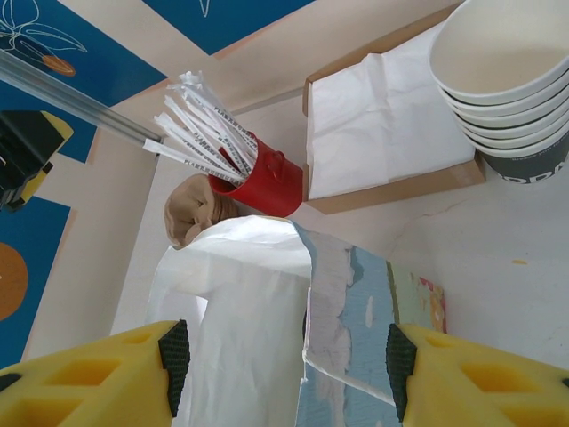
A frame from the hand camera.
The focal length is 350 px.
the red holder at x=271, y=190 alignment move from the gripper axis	Left: 0.021 meters and down: 0.119 meters
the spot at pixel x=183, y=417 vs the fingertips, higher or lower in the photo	Lower
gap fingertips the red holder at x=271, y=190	0.400 meters
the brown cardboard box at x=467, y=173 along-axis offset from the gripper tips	0.277 meters
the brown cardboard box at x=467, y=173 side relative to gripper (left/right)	Right
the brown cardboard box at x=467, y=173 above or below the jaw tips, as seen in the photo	Above
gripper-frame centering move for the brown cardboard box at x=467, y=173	Right: 0.189 meters and down: 0.054 meters
